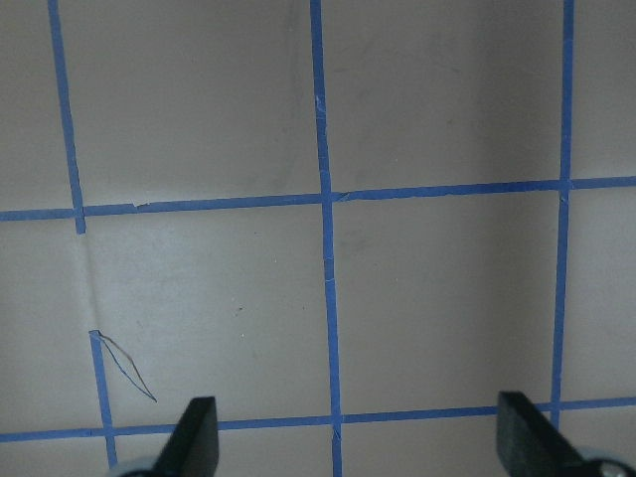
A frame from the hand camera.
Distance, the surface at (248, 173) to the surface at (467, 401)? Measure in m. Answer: 0.333 m
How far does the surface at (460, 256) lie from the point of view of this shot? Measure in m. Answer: 0.469 m
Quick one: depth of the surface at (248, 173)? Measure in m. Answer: 0.453 m
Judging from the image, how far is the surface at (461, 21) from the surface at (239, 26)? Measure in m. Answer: 0.207 m
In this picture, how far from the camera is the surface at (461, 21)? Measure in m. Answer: 0.431 m
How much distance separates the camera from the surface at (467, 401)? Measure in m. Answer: 0.496 m
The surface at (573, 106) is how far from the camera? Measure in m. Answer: 0.446 m
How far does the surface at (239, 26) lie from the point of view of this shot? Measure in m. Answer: 0.430 m
